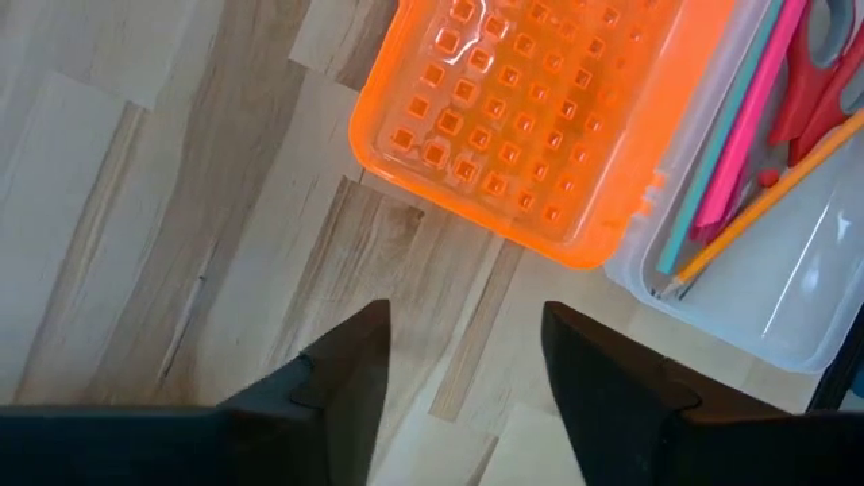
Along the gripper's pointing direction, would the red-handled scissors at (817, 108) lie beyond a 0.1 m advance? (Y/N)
Y
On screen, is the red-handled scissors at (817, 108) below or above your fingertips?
above
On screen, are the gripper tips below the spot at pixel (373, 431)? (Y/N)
N
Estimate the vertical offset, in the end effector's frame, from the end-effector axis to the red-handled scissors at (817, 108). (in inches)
up by 1.8
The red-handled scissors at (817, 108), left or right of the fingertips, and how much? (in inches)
right by 7.7
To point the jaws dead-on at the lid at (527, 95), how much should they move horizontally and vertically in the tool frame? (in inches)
right by 1.4 and up by 2.1
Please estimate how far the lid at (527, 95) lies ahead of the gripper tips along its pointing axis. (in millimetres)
134
